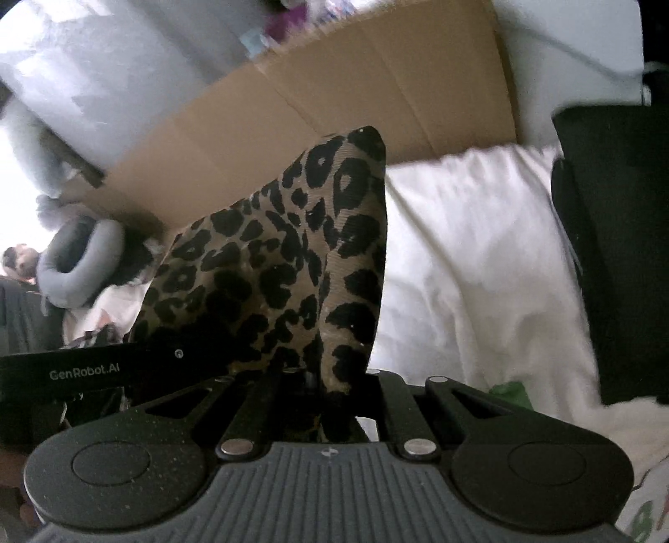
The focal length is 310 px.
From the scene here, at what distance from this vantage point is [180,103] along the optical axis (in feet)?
1.346

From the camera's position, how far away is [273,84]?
0.286 metres

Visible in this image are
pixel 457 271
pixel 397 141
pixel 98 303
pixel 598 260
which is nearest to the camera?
pixel 598 260

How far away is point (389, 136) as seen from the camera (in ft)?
1.099

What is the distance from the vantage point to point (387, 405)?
7.5 cm

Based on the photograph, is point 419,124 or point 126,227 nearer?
point 419,124

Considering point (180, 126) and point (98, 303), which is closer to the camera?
point (180, 126)

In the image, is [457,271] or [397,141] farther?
[397,141]

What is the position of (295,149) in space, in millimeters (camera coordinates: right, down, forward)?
(-56, -194, 410)

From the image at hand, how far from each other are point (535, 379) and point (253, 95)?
16.66 inches

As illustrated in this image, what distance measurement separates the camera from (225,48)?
341 millimetres

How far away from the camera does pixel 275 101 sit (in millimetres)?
335

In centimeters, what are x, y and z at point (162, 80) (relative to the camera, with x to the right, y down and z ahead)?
(-28.4, -34.0, 37.1)

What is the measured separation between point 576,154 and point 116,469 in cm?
37.1

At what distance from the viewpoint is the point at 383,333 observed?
266 millimetres

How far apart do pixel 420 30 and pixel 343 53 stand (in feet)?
0.256

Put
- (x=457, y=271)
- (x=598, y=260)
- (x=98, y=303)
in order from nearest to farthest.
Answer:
(x=598, y=260) → (x=457, y=271) → (x=98, y=303)

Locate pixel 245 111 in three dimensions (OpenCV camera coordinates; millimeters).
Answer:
(-120, -236, 360)

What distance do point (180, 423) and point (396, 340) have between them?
0.707ft

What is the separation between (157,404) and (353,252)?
0.231ft

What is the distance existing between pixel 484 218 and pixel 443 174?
75mm

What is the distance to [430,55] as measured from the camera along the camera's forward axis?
0.721 feet

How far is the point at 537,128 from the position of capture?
27.8cm
